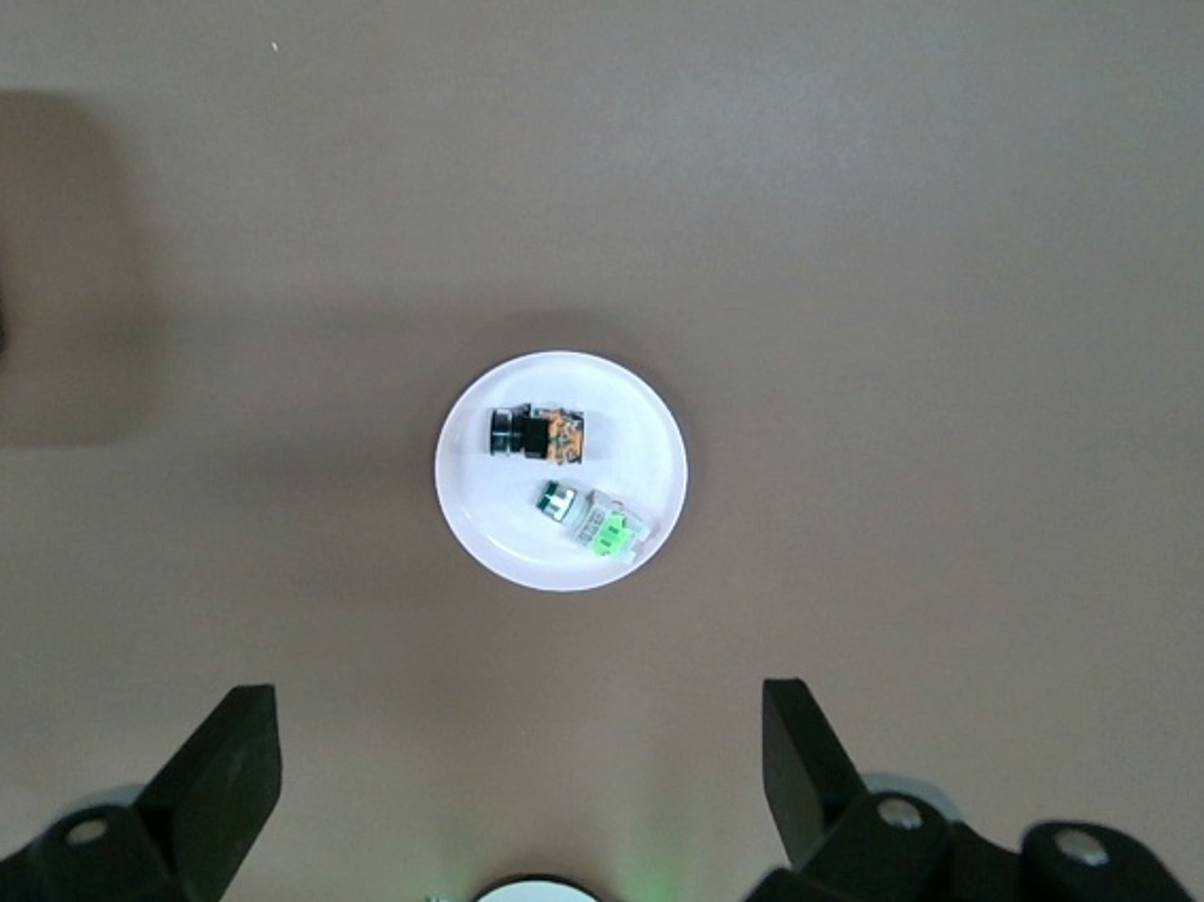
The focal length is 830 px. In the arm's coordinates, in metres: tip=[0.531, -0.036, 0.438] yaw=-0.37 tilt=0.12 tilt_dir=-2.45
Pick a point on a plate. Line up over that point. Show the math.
Plate: at (633, 463)
Where the gripper would land: (588, 348)
Error right in the picture ~ 0.034 m
Error up in the picture ~ -0.084 m
Picture right, in the arm's axes = (cos(yaw), sin(yaw)) = (cos(-0.37), sin(-0.37)) = (0.932, -0.362)
Picture up, in the arm's axes = (-sin(yaw), cos(yaw)) = (0.362, 0.932)
Move = error right * picture right + error up * picture up = 0.034 * (0.932, -0.362) + (-0.084) * (0.362, 0.932) = (0.001, -0.091) m
Goal = tip + move = (0.531, -0.036) + (0.001, -0.091) = (0.532, -0.127) m
Length of the move = sqrt(0.001**2 + (-0.091)**2) = 0.091 m
Lined up before the move (within 0.02 m)? 0.091 >= 0.02, so no
